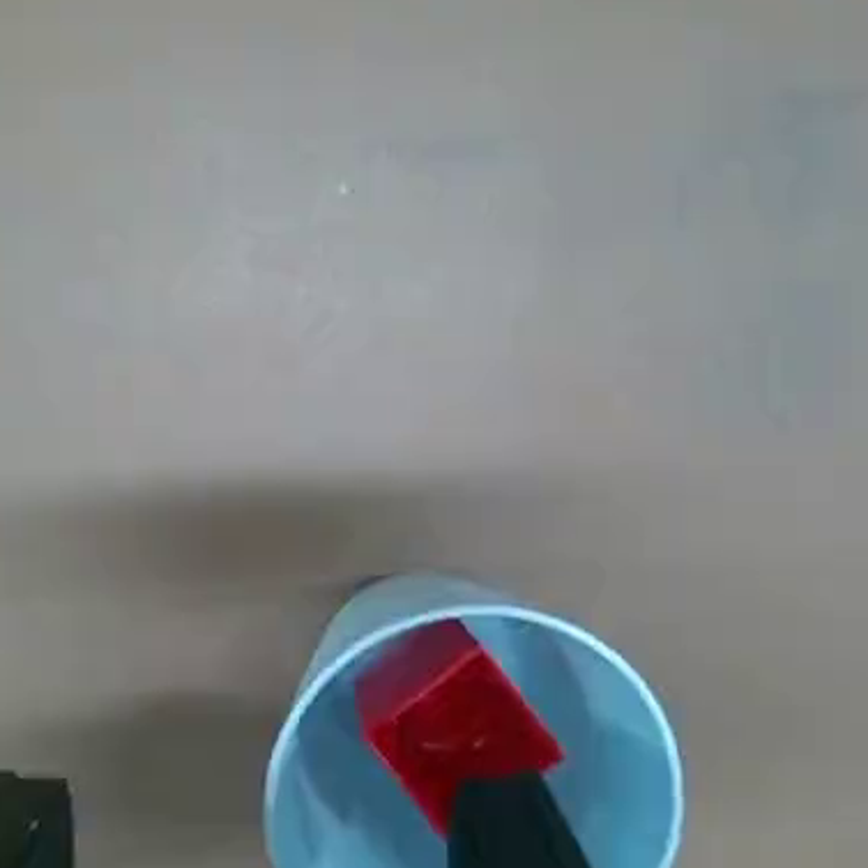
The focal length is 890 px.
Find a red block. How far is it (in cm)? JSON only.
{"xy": [443, 714], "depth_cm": 18.5}
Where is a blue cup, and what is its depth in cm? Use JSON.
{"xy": [355, 857], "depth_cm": 19.2}
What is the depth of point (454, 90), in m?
0.223
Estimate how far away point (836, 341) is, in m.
0.234
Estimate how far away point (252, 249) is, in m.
0.226
